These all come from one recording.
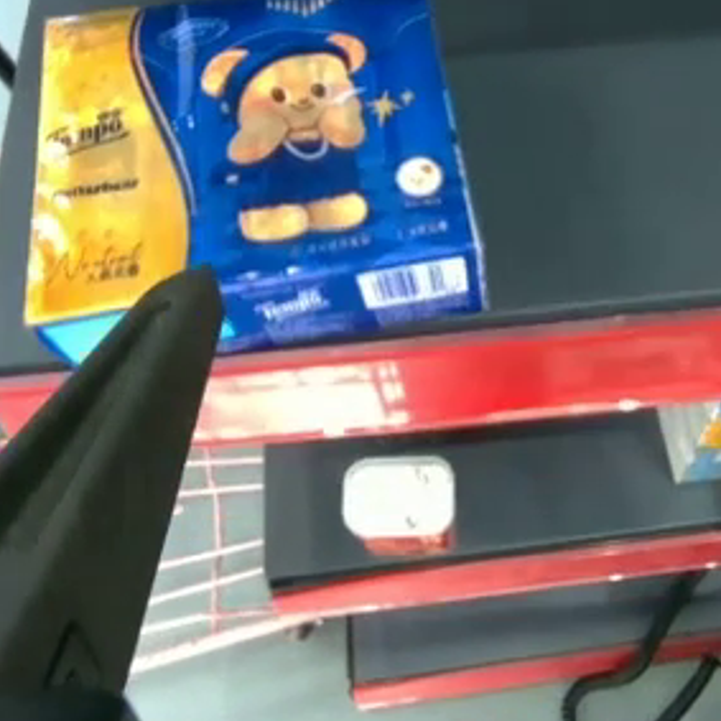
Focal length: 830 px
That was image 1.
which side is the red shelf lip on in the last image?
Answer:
right
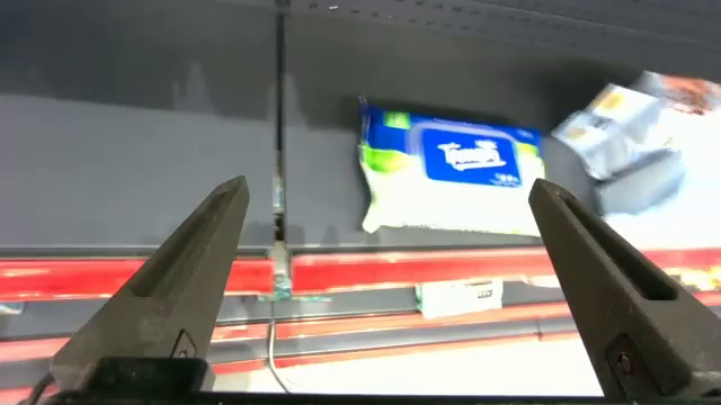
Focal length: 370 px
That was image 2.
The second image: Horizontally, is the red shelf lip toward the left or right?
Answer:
left
